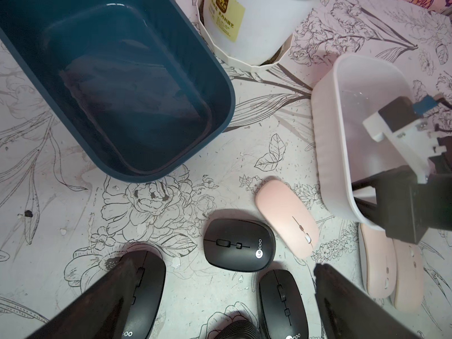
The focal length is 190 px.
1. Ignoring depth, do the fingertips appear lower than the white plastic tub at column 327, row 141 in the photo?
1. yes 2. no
1. yes
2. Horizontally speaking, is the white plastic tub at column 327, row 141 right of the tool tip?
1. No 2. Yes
2. Yes
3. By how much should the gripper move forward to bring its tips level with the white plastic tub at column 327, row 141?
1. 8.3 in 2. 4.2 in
1. 8.3 in
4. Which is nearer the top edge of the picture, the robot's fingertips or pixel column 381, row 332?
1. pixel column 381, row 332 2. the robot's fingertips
2. the robot's fingertips
